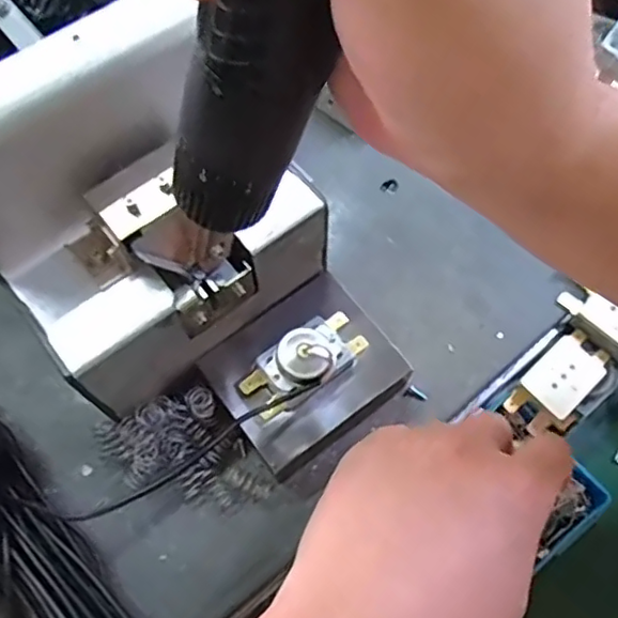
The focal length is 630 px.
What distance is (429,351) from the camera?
0.326 metres

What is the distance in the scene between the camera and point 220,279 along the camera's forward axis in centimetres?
26.6

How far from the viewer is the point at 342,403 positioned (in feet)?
0.950

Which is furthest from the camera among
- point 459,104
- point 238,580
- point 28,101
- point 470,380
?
point 470,380

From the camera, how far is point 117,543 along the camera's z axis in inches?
11.42

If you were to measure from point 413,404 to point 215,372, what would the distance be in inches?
3.89

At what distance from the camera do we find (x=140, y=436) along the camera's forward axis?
0.295 meters

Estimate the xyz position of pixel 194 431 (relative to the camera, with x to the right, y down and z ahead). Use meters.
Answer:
(-0.055, 0.058, 0.301)

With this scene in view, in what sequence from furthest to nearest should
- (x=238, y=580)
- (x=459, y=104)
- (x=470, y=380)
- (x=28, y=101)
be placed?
(x=470, y=380), (x=238, y=580), (x=28, y=101), (x=459, y=104)

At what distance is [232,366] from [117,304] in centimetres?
6.7

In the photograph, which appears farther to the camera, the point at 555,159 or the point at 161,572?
the point at 161,572

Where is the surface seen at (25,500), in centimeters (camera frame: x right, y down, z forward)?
(-12.2, 8.3, 27.4)

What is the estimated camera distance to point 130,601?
28.0cm

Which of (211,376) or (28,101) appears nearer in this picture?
(28,101)

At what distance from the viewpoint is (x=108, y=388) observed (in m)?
0.268

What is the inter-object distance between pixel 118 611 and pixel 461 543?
15.1cm

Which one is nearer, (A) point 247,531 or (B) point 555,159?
(B) point 555,159

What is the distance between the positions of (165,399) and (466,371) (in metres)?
0.151

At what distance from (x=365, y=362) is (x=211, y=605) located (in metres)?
0.128

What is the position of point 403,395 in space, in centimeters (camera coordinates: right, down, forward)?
(4.7, 4.3, 31.8)

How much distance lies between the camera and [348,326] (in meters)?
0.308

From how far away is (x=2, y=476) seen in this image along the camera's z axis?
275 millimetres

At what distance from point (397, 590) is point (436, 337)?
6.21 inches
